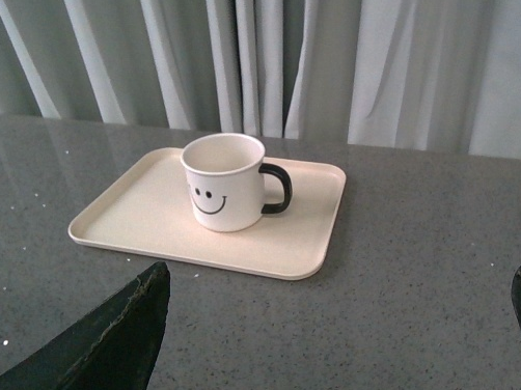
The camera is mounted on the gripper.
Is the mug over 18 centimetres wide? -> no
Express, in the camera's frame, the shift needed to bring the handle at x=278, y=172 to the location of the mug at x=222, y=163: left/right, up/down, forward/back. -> left 7.1 centimetres / up 1.2 centimetres / forward 4.2 centimetres
